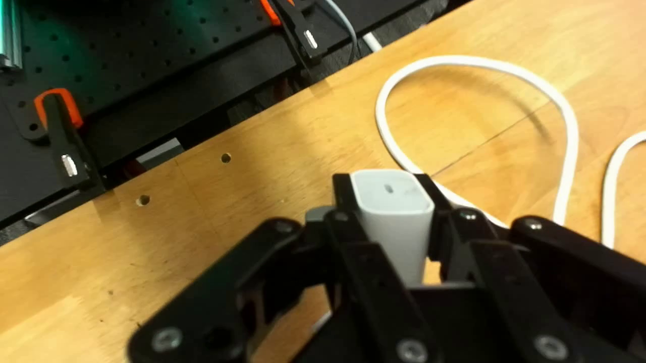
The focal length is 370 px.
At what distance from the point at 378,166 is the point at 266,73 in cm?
14.8

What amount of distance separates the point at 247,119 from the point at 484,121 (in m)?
0.25

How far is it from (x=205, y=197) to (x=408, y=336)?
11.84 inches

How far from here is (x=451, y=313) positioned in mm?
86

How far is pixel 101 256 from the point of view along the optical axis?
0.32 metres

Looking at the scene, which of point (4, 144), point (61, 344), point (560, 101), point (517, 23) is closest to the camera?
point (61, 344)

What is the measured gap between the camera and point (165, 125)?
35.2 cm

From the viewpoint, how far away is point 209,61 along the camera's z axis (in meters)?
0.37

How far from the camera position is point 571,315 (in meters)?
0.11

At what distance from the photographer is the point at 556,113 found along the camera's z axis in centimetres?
40.2

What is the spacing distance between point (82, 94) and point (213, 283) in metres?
0.33

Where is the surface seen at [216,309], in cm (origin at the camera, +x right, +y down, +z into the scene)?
(-2.5, 2.9, 8.4)

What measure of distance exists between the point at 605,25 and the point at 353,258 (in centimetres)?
51.7

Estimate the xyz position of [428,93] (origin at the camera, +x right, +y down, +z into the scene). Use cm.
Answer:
(11.0, -9.6, 39.4)

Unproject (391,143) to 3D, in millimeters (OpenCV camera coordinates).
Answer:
(65, -39, 364)

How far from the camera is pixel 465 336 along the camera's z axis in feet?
0.26

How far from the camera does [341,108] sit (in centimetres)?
37.9

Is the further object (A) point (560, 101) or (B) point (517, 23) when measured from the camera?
(B) point (517, 23)

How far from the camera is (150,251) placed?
324mm

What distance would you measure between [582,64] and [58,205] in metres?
0.56

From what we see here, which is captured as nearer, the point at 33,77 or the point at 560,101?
the point at 33,77

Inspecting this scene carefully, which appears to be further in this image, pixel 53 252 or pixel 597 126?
pixel 597 126

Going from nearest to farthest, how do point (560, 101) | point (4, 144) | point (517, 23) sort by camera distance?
point (4, 144)
point (560, 101)
point (517, 23)
